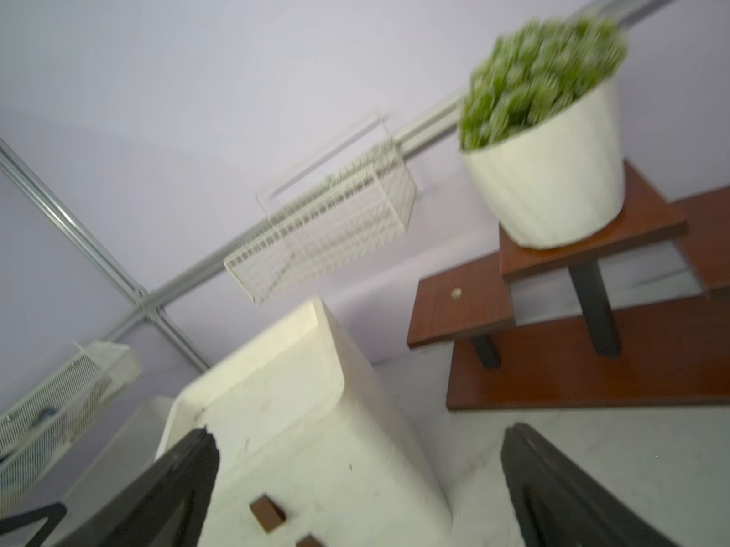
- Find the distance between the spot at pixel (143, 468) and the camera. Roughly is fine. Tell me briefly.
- Somewhere near 575 millimeters.
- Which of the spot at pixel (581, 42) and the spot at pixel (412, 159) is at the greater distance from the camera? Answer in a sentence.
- I think the spot at pixel (412, 159).
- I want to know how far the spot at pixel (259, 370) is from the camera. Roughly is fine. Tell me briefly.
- Maybe 451 millimeters.
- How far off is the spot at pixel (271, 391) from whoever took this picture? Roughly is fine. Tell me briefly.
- Around 393 millimeters.
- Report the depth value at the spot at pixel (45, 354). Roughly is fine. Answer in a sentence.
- The depth is 590 millimeters.
